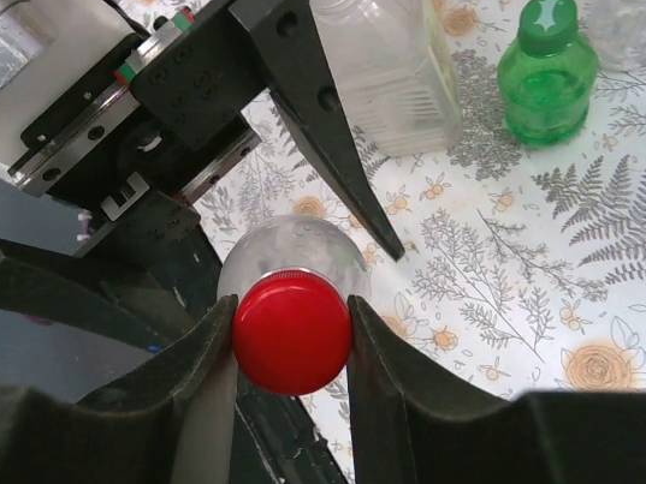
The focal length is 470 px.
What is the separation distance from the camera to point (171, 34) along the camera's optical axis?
0.470ft

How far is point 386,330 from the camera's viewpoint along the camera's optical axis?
4.25 inches

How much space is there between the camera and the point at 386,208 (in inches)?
18.23

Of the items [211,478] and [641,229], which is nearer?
[211,478]

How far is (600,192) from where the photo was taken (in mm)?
390

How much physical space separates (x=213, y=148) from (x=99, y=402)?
6.58 inches

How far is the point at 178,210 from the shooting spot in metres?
0.209

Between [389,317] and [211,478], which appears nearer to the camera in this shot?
[211,478]

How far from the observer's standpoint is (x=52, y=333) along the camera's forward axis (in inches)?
25.21

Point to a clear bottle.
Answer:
[396, 71]

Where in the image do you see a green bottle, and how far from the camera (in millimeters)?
(546, 71), 299 millimeters

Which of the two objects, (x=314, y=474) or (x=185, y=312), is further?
(x=314, y=474)

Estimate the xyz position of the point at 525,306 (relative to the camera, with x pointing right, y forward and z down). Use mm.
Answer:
(168, 401, 54)

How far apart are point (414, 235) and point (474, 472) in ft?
1.337

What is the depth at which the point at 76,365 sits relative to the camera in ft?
2.004

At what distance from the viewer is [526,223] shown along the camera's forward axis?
1.344 ft

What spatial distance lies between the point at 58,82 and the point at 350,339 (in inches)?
4.44

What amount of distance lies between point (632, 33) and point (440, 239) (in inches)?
8.24

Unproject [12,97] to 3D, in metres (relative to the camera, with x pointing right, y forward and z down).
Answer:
(-0.088, 0.129, -0.041)
